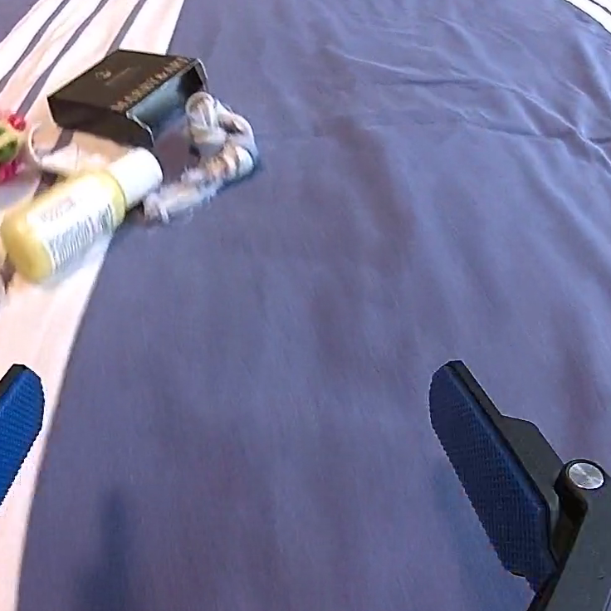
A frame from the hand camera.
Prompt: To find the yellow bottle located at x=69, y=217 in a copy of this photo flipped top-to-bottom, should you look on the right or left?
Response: left

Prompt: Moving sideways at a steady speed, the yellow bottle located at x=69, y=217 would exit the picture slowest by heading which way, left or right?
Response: right

